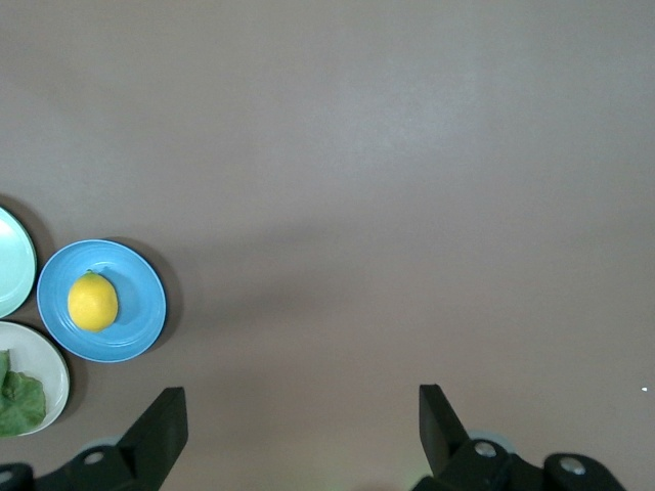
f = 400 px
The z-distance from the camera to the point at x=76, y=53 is 56 cm.
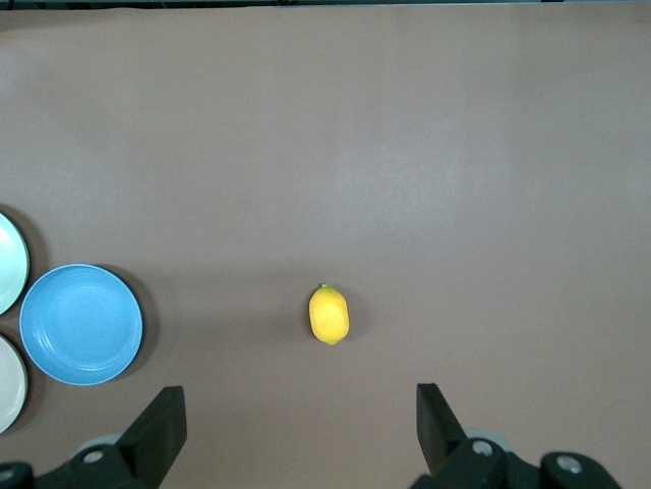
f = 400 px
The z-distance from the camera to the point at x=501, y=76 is 62 cm.
